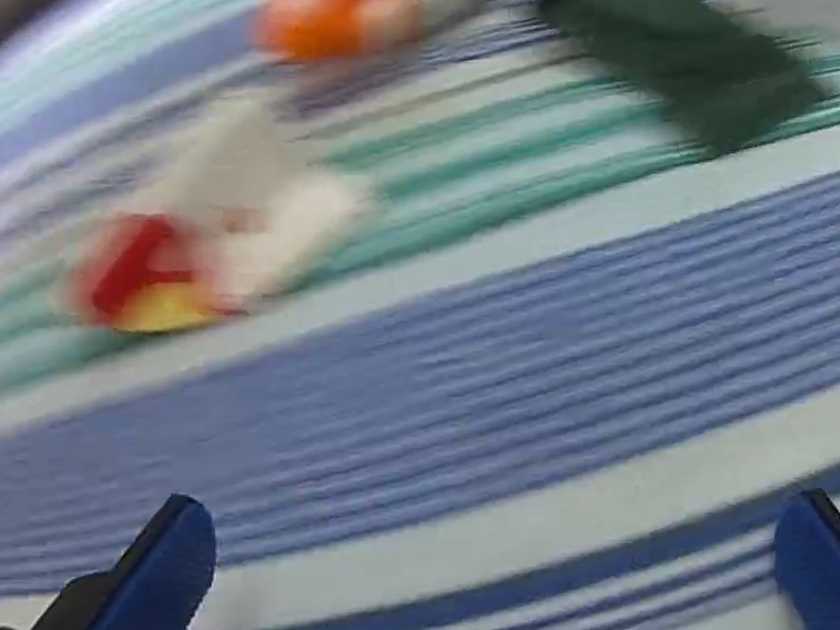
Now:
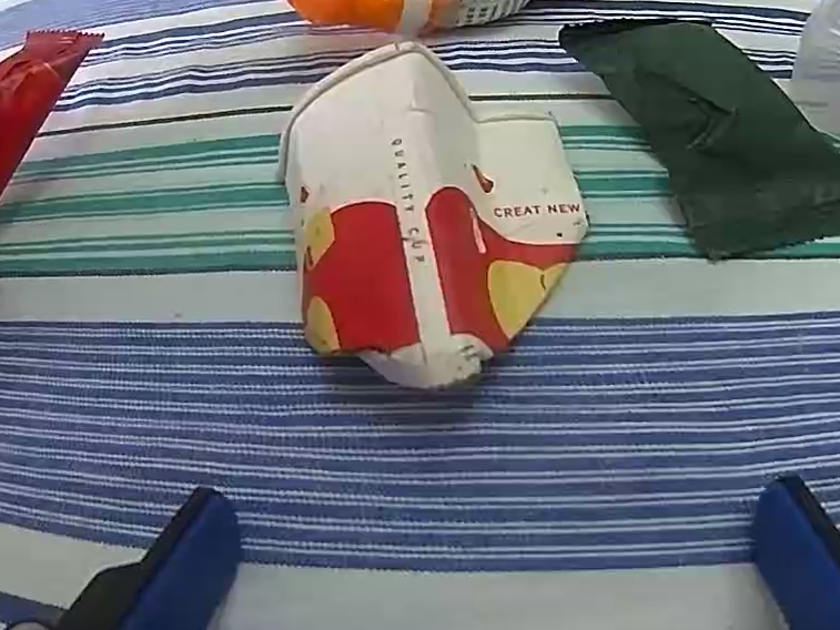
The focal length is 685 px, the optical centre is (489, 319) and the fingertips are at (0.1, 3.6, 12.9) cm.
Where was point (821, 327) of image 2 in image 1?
[817, 190]
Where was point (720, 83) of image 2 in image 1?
[667, 17]
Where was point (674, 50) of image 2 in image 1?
[620, 0]
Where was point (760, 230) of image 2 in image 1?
[743, 124]
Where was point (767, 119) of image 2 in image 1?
[715, 36]
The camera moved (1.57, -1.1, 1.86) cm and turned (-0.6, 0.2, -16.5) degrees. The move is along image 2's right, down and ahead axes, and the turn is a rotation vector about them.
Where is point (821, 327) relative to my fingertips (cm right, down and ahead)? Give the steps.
In image 1: (817, 190)
Lens distortion: too large to triangulate
Depth ≈ 13.7 cm
Right of the camera ≈ 7.3 cm
Down from the camera ≈ 0.2 cm
From the fingertips = (right, down, depth) − fingertips = (7.3, 0.2, 13.7) − (0.1, 3.6, 12.9) = (7.2, -3.4, 0.8) cm
Between the fingers? no
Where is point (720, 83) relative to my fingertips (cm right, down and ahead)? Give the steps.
In image 1: (667, 17)
Lens distortion: too large to triangulate
Depth ≈ 15.9 cm
Right of the camera ≈ 5.9 cm
Down from the camera ≈ -6.0 cm
From the fingertips = (right, down, depth) − fingertips = (5.9, -6.0, 15.9) − (0.1, 3.6, 12.9) = (5.8, -9.6, 3.0) cm
Between the fingers? no
